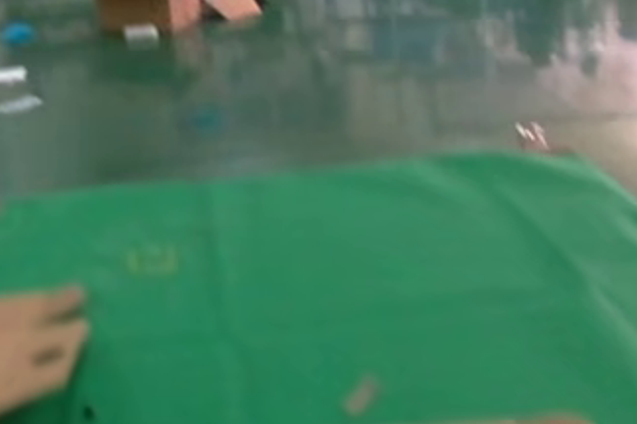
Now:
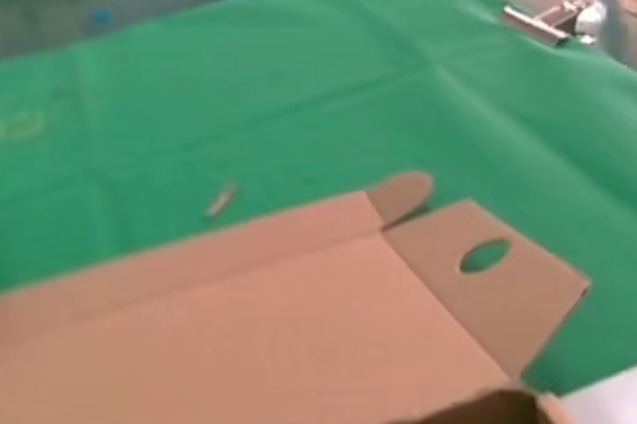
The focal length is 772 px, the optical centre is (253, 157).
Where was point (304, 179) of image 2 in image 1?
[452, 394]
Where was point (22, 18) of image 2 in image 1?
[128, 106]
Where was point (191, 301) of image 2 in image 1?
out of view
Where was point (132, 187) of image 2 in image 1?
[266, 359]
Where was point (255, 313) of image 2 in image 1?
out of view
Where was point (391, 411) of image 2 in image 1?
out of view
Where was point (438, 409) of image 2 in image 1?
out of view
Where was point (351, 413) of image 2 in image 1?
out of view
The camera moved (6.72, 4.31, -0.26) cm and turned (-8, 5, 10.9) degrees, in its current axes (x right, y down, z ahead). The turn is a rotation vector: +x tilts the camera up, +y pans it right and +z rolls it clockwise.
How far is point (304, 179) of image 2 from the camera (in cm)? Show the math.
In image 1: (452, 394)
Lens distortion: small
Corrected for the turn = (452, 394) rotated by (8, -5, -10.9) degrees = (406, 244)
Parallax in x = 406 - 304 = 102 px
Pixels from centre = 406 - 253 = 153 px
Depth = (focal length * move right - pixels from centre * move ahead) / parallax = (772 * 6.72 - 153 * (-0.26)) / 102 = (5187.84 - (-39.78)) / 102 = 5227.62 / 102 = 51.3 cm
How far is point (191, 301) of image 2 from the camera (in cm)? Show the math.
In image 1: out of view, so can't triangulate
Depth ~ 41.1 cm
